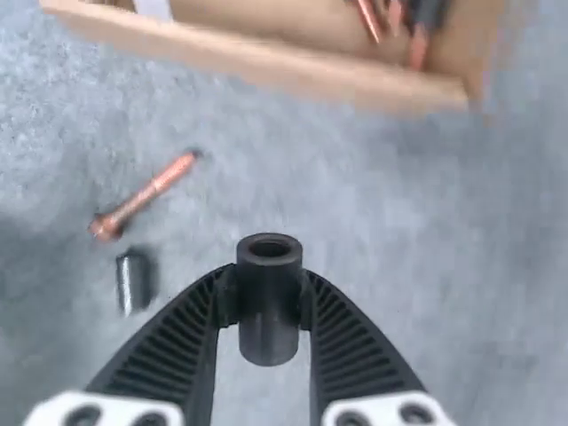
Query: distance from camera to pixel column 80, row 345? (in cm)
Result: Pixel column 80, row 345 sits about 25.5 cm away.
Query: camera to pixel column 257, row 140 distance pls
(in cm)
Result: Somewhere near 23.5 cm.
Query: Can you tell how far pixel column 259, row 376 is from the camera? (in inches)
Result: About 10.2 in from the camera.
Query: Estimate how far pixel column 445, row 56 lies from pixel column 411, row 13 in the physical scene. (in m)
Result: 0.032 m or so.
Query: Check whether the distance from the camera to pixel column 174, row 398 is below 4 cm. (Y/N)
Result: N
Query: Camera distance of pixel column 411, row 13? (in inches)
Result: Estimated at 8.7 in.
